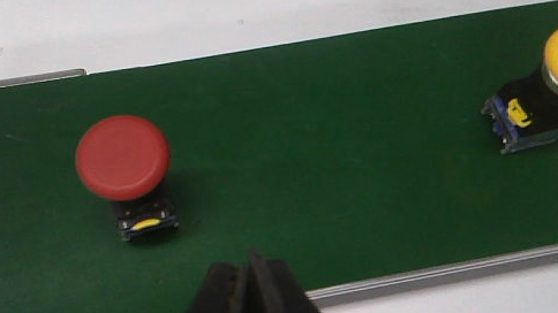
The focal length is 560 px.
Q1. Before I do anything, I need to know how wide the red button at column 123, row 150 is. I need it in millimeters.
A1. 41 mm

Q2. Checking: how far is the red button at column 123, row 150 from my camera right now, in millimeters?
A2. 253 mm

